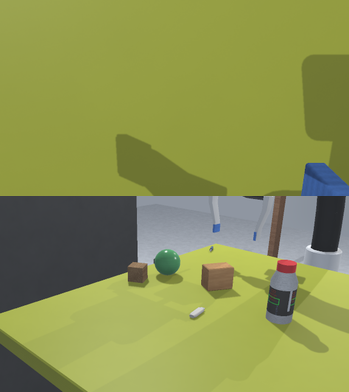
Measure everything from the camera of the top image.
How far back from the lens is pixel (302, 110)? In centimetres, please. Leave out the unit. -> 16.2
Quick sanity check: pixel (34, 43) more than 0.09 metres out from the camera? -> Yes.
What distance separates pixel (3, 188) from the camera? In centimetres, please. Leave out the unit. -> 16.8
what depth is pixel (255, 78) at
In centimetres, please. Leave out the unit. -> 15.6
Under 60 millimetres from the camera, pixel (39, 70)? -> No.
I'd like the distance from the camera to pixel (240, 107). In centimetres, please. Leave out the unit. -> 16.0
